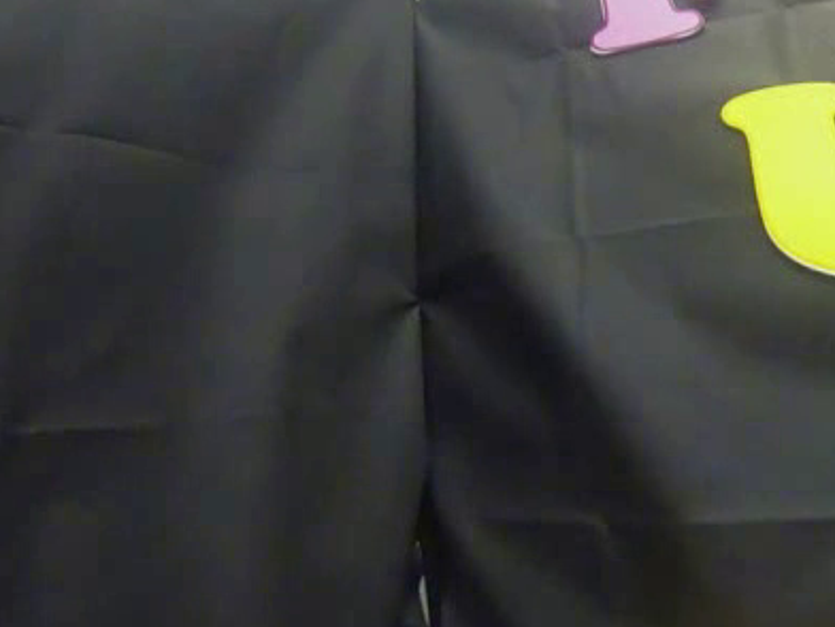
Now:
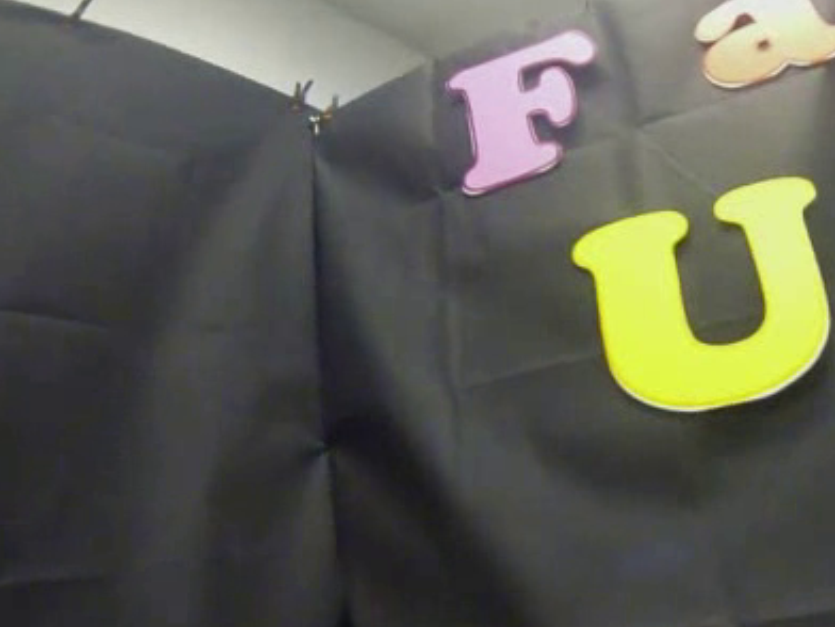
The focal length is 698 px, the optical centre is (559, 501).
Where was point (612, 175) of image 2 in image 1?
[761, 47]
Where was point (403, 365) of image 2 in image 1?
[520, 218]
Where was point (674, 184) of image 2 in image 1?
[830, 62]
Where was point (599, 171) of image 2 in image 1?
[746, 43]
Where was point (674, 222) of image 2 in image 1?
[834, 94]
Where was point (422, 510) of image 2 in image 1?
[533, 376]
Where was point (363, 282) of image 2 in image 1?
[474, 134]
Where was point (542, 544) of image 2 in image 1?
[675, 418]
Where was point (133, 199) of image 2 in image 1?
[224, 33]
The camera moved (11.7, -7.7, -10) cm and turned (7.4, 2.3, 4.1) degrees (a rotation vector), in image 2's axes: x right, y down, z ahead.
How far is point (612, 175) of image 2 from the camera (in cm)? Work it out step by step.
Match in image 1: (761, 47)
Lens distortion: too large to triangulate
Depth by eye ≈ 86.8 cm
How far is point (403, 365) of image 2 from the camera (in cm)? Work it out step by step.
Match in image 1: (520, 218)
Lens distortion: too large to triangulate
Depth by eye ≈ 98.7 cm
